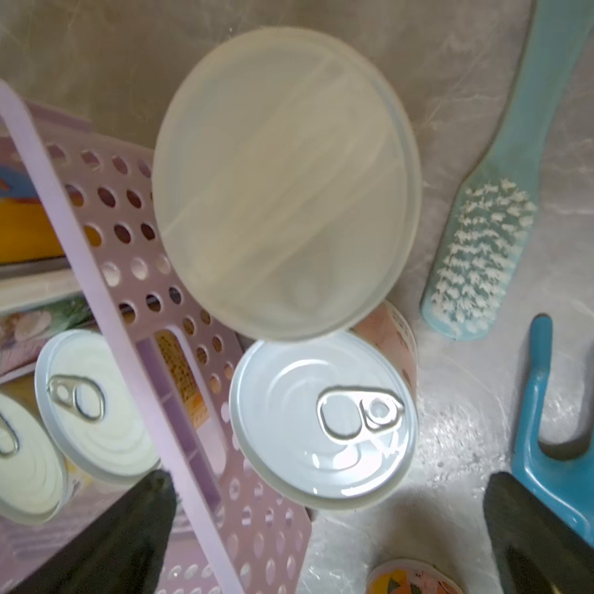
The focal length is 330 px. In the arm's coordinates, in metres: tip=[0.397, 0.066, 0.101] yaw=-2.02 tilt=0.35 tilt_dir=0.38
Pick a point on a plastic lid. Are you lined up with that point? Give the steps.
Plastic lid: pixel (284, 179)
Going straight down, the gripper lands at: (349, 413)
Gap right in the image ≈ -0.015 m
Gap up in the image ≈ 0.079 m
Image right, in the arm's axes = (cos(yaw), sin(yaw)) = (cos(-2.02), sin(-2.02)) = (-0.434, -0.901)
Image up, in the arm's axes = (-sin(yaw), cos(yaw)) = (0.901, -0.434)
Move = gap right · image right + gap up · image up = -0.015 · (-0.434, -0.901) + 0.079 · (0.901, -0.434) = (0.078, -0.021) m
New position = tip + move = (0.397, 0.066) + (0.078, -0.021) = (0.475, 0.045) m
Distance to move = √(0.078² + (-0.021)²) = 0.081 m
Lined up (within 0.02 m)? 0.081 ≥ 0.02, so no
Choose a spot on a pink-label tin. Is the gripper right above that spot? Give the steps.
Pink-label tin: pixel (324, 416)
Going straight down, the gripper lands at: (349, 413)
Gap right in the image ≈ -0.010 m
Gap up in the image ≈ -0.004 m
Image right, in the arm's axes = (cos(yaw), sin(yaw)) = (cos(-2.02), sin(-2.02)) = (-0.434, -0.901)
Image up, in the arm's axes = (-sin(yaw), cos(yaw)) = (0.901, -0.434)
Move = gap right · image right + gap up · image up = -0.010 · (-0.434, -0.901) + (-0.004) · (0.901, -0.434) = (0.001, 0.011) m
New position = tip + move = (0.397, 0.066) + (0.001, 0.011) = (0.398, 0.077) m
Distance to move = √(0.001² + 0.011²) = 0.011 m
Lined up (within 0.02 m)? 0.011 < 0.02, so yes
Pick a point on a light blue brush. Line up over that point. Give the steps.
Light blue brush: pixel (486, 206)
Going straight down, the gripper lands at: (349, 413)
Gap right in the image ≈ 0.048 m
Gap up in the image ≈ 0.074 m
Image right, in the arm's axes = (cos(yaw), sin(yaw)) = (cos(-2.02), sin(-2.02)) = (-0.434, -0.901)
Image up, in the arm's axes = (-sin(yaw), cos(yaw)) = (0.901, -0.434)
Move = gap right · image right + gap up · image up = 0.048 · (-0.434, -0.901) + 0.074 · (0.901, -0.434) = (0.046, -0.075) m
New position = tip + move = (0.397, 0.066) + (0.046, -0.075) = (0.443, -0.009) m
Distance to move = √(0.046² + (-0.075)²) = 0.088 m
Lined up to begin with (within 0.02 m)? 0.088 ≥ 0.02, so no
